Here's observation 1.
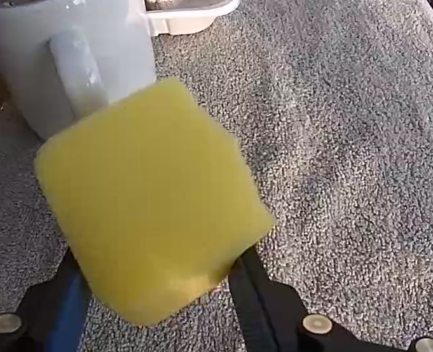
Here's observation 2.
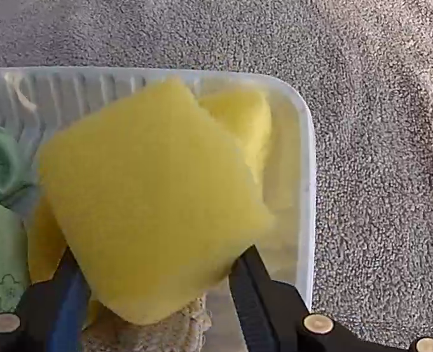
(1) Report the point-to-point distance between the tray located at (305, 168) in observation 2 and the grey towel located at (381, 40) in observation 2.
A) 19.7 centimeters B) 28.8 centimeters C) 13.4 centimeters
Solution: C
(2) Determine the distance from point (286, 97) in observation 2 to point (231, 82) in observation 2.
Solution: 2.5 centimeters
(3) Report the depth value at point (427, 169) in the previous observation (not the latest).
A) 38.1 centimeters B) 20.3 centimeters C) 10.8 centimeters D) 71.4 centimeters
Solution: B
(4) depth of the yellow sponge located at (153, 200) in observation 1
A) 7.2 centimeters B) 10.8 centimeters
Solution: B
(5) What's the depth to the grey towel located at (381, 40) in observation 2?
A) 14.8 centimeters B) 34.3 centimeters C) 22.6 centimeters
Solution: C
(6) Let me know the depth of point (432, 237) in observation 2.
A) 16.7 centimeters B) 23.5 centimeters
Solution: A
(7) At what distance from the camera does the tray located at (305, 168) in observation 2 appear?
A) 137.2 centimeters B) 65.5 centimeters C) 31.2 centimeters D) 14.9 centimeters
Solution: D
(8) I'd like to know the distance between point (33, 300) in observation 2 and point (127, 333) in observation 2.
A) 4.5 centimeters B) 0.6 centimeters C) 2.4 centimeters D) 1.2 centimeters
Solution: A
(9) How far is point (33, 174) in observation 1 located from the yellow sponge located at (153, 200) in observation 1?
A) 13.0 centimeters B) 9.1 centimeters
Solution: A
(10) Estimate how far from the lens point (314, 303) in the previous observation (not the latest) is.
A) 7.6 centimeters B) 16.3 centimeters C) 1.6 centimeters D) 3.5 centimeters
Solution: B
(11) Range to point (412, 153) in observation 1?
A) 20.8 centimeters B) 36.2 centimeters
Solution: A
